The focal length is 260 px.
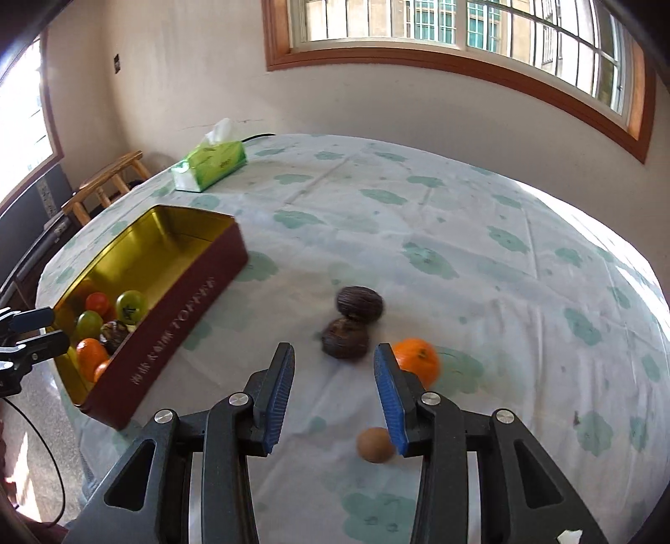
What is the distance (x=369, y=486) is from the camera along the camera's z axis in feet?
0.407

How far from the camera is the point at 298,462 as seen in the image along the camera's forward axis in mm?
136

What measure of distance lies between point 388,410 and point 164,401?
0.182 metres

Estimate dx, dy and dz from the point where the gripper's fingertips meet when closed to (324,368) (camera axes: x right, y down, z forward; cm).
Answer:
(-0.8, 2.5, 5.4)

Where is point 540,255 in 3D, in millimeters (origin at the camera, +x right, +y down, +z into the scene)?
(278, -39, 263)

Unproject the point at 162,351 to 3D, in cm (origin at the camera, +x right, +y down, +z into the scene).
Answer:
(-14.4, 5.6, 17.7)

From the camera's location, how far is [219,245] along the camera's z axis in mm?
217

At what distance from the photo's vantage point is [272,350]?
0.639ft

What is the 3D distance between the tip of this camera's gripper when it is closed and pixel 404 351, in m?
0.052

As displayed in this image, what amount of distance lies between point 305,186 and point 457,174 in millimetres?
289

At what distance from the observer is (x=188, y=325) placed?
0.666ft

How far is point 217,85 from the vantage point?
0.939 m

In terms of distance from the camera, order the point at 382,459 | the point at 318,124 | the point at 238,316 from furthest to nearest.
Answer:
the point at 318,124, the point at 238,316, the point at 382,459

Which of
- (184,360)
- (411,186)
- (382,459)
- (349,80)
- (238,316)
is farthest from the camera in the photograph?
(349,80)

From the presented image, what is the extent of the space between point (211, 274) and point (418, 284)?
0.193 metres

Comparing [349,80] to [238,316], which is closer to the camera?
[238,316]

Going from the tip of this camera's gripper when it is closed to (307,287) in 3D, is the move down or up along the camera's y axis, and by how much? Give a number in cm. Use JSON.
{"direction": "up", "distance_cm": 3.4}

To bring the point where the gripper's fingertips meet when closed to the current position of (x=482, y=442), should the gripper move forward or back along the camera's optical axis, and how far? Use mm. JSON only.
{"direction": "back", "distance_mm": 69}

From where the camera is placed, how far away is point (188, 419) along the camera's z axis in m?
0.068

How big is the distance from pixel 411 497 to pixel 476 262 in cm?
23.7

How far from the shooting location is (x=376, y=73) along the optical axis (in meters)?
0.661

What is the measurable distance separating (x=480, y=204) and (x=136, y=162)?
1.137 meters

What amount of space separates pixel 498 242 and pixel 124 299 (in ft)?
1.413

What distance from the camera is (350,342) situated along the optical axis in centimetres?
17.7

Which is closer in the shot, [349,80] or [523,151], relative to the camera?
[523,151]

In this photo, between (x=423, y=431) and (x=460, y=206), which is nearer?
(x=423, y=431)

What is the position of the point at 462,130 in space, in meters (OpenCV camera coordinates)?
(0.428, -0.510, 0.661)
